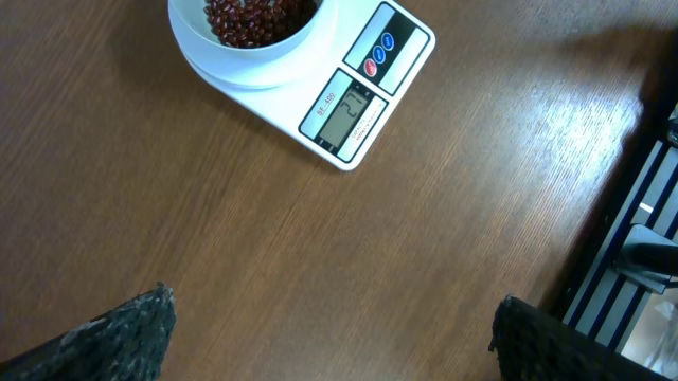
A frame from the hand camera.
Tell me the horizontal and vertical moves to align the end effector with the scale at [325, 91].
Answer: Left 1.2 cm, up 1.8 cm.
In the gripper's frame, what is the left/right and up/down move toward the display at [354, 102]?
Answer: Right 1.3 cm, up 0.8 cm.
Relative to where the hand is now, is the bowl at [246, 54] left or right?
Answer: Left.
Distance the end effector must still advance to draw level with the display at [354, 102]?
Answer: Approximately 24.1 cm.
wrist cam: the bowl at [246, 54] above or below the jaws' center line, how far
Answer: Up 5.1 cm.
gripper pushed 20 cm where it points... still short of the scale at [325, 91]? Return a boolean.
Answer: True
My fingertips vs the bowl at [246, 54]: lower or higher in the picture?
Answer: Lower.
